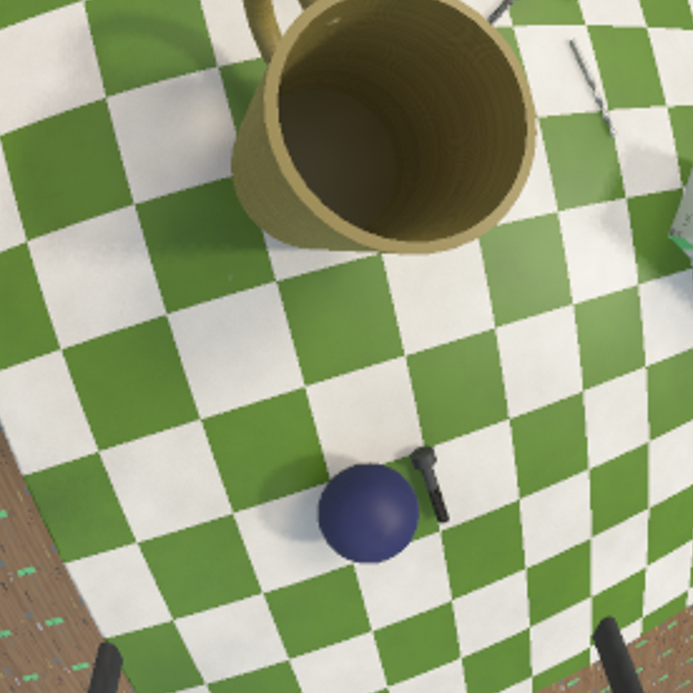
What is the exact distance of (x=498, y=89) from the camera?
14.4 cm

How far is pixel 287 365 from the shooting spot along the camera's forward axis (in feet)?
0.781

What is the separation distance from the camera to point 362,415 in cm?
25.1

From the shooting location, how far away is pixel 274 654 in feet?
0.858

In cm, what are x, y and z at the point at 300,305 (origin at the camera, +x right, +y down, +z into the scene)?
(-1.9, -1.7, 23.5)

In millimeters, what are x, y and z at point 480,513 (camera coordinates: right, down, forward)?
(68, 82, 277)

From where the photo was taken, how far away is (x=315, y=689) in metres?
0.272

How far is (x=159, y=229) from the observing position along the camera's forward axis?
0.706ft

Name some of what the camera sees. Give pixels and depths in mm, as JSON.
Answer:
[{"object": "bolt", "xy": [430, 480], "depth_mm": 256}, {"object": "mug", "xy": [377, 114], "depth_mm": 222}, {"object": "ball", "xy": [367, 513], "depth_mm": 215}]

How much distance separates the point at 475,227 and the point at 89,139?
154mm

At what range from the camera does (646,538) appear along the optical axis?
12.45 inches

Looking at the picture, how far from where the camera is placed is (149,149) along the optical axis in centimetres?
20.9

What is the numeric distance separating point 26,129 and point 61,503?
0.514 ft
